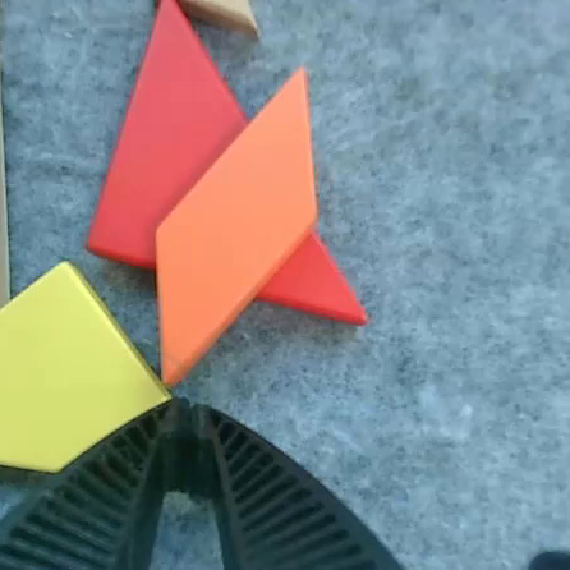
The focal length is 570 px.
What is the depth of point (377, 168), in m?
0.14
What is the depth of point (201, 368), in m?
0.14
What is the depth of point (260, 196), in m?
0.13
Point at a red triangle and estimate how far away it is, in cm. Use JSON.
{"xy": [168, 141], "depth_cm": 13.9}
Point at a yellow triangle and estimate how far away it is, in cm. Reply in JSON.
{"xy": [27, 384], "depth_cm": 13.3}
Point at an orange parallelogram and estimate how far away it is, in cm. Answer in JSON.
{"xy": [235, 230], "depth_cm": 12.6}
